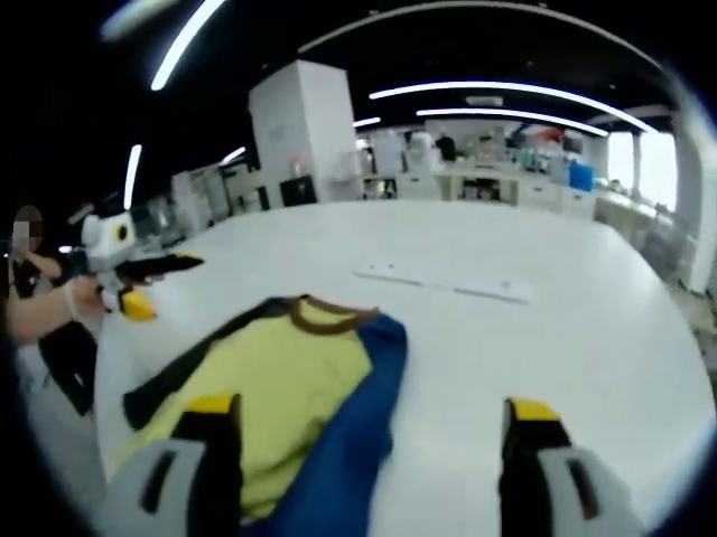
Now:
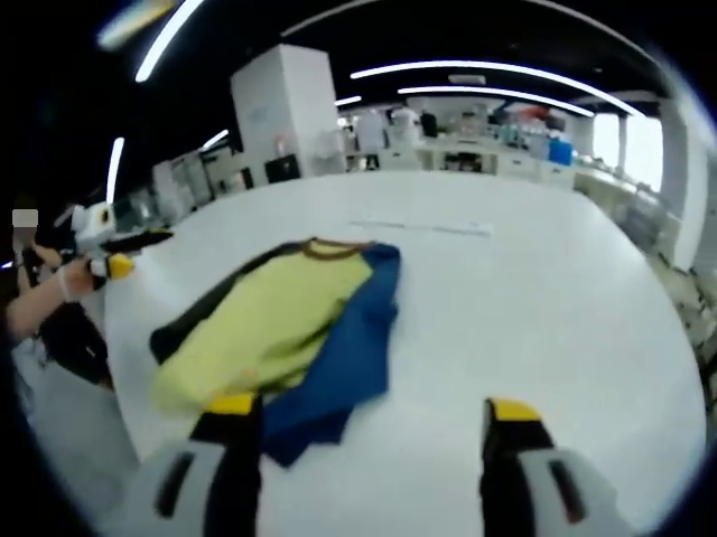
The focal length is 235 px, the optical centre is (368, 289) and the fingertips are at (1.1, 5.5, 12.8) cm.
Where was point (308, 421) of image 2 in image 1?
out of view
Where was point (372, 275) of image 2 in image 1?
[370, 370]
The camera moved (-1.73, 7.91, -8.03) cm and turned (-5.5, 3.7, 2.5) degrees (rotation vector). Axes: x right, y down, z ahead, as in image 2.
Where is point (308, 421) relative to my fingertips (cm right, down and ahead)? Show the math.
In image 1: out of view, so can't triangulate
Depth: about 14.5 cm
Right of the camera: about -4.2 cm
Down from the camera: about 9.4 cm
Offset = (right, down, depth) - fingertips = (-4.2, 9.4, 14.5) - (1.1, 5.5, 12.8) = (-5.3, 3.9, 1.7) cm
Would closing now pinch that exact spot? no
